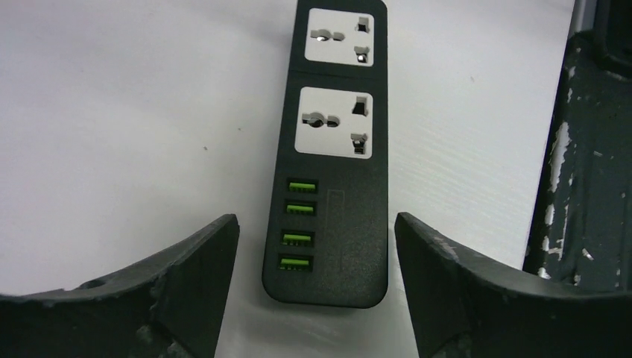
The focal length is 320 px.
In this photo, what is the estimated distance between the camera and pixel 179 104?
0.18 metres

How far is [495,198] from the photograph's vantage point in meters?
0.17

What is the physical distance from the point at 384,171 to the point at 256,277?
0.248 ft

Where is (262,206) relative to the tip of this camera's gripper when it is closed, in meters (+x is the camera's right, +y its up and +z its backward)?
(-0.027, 0.006, -0.011)

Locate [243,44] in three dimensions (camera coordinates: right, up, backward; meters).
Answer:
(-0.047, 0.082, -0.194)

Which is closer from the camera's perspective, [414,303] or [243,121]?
[414,303]

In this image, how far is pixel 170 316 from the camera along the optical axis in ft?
0.27

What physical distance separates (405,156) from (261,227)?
85 millimetres

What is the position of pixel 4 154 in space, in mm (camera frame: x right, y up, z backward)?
(-158, 13, -160)

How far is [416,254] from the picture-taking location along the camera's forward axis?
0.12 meters

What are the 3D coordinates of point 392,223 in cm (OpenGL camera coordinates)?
(3.6, -2.2, -16.2)

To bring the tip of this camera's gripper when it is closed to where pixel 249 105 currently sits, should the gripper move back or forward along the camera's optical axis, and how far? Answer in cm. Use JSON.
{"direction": "forward", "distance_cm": 3.0}

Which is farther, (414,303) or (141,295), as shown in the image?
(414,303)

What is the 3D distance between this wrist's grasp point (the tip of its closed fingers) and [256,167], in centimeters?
4.4

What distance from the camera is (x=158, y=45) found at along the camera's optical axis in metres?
0.19

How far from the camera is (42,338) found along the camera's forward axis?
4.8cm

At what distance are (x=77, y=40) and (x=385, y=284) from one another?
21.6 cm

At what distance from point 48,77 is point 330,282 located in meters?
0.19

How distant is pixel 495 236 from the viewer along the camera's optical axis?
0.538 ft

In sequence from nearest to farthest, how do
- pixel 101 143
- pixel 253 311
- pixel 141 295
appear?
pixel 141 295 < pixel 253 311 < pixel 101 143

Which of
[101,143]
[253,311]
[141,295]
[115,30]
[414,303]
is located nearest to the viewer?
[141,295]

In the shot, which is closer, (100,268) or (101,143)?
(100,268)

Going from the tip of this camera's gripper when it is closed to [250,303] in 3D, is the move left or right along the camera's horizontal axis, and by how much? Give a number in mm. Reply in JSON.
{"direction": "left", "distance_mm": 30}

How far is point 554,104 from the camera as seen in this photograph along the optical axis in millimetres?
196

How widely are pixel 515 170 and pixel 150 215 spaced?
193 mm

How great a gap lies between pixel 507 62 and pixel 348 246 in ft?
0.55

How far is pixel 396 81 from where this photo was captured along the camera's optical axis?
19.2 centimetres
